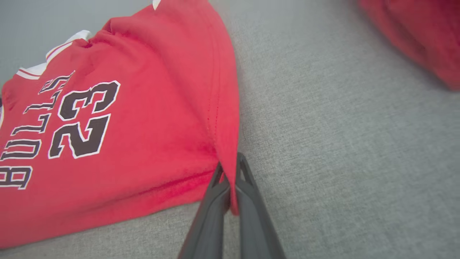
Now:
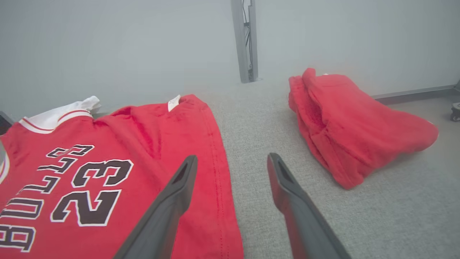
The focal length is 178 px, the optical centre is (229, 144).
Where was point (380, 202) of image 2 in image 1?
out of view
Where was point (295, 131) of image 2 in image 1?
[349, 12]
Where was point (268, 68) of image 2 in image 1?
out of view
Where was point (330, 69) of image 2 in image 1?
out of view
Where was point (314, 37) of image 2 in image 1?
out of view
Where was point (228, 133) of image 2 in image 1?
[239, 38]
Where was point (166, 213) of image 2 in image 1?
on the gripper
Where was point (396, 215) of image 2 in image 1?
out of view
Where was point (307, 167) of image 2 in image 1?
[382, 65]
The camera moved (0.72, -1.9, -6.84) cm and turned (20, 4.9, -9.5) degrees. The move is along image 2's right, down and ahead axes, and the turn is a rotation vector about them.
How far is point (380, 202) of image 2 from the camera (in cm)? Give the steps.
Match in image 1: out of view, so can't triangulate
Depth ≈ 16.5 cm
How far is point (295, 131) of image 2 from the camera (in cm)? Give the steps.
Match in image 1: (349, 12)
Lens distortion: too large to triangulate
Depth ≈ 24.5 cm
